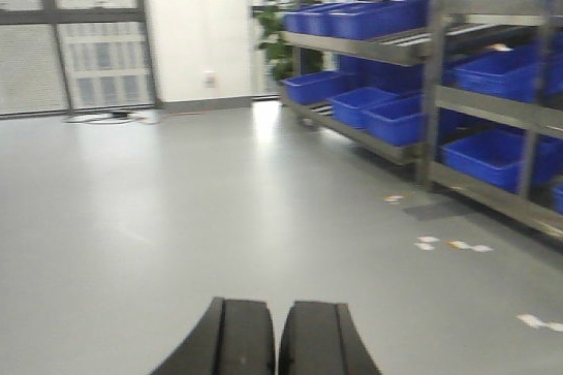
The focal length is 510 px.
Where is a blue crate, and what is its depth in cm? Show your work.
Location: (360, 98)
Opposite edges: (333, 117), (397, 96)
Size in pixels = √((397 − 333)² + (117 − 96)²) = 67 px
Actual size ≈ 38.5 cm
Depth = focal length × actual size ÷ size in pixels = 510 × 38.5 ÷ 67 = 293.1 cm
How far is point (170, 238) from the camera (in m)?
2.303
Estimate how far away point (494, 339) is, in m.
1.587
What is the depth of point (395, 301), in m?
1.800
